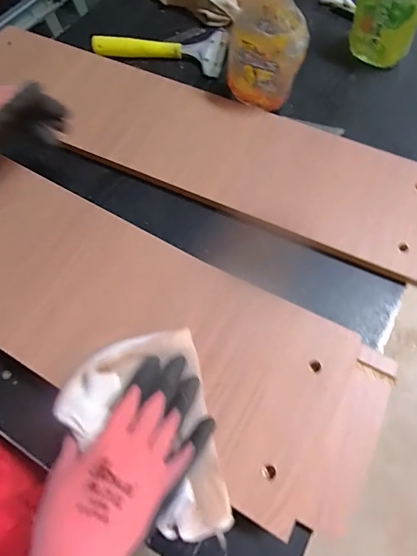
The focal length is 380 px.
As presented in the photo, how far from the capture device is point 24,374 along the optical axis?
457 mm

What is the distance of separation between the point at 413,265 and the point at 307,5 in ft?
2.974

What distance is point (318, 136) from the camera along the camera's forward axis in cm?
49.4

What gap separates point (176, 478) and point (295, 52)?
0.477 metres

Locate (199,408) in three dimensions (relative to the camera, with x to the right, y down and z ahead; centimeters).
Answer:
(-0.5, 11.0, 35.9)

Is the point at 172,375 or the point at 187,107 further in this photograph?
the point at 187,107

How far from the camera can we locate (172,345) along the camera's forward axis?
1.228ft

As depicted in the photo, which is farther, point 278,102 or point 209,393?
point 278,102

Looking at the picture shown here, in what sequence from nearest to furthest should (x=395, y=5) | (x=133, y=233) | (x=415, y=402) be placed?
(x=133, y=233) < (x=395, y=5) < (x=415, y=402)

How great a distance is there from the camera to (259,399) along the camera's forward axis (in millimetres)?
370

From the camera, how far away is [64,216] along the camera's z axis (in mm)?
442

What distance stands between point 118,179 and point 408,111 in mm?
453

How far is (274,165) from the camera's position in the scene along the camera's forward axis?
1.691 feet

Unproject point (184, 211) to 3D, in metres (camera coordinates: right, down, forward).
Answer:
(-0.030, -0.090, 0.505)

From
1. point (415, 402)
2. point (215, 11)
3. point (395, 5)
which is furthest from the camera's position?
point (415, 402)

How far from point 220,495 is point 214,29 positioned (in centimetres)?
66.0

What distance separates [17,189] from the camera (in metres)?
0.462

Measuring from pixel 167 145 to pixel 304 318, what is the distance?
29.6 centimetres

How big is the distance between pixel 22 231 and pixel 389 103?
1.796ft

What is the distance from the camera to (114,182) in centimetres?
52.6

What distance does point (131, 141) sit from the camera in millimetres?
526

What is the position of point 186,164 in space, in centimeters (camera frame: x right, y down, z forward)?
(-2.9, -15.6, 51.0)

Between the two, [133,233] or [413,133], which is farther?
[413,133]
